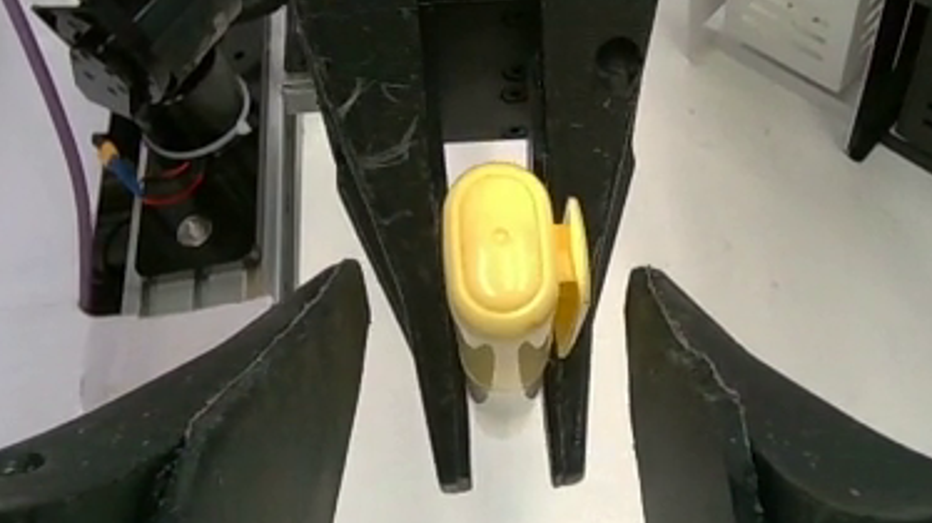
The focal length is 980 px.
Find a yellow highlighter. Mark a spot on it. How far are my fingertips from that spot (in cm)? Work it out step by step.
Where the fingertips would meet: at (494, 287), depth ≈ 14.9 cm
Yellow highlighter: at (517, 265), depth ≈ 12.0 cm
Ahead = object depth − fingertip depth = 12.0 − 14.9 = -2.9 cm
Right of the fingertips ≈ 0.4 cm
Down from the fingertips ≈ -0.6 cm
Straight-line distance = √(ahead² + right² + down²) = √((-2.9)² + 0.4² + (-0.6)²) = 3.0 cm
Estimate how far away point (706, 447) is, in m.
0.084
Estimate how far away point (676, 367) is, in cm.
10.3
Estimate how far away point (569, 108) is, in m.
0.166
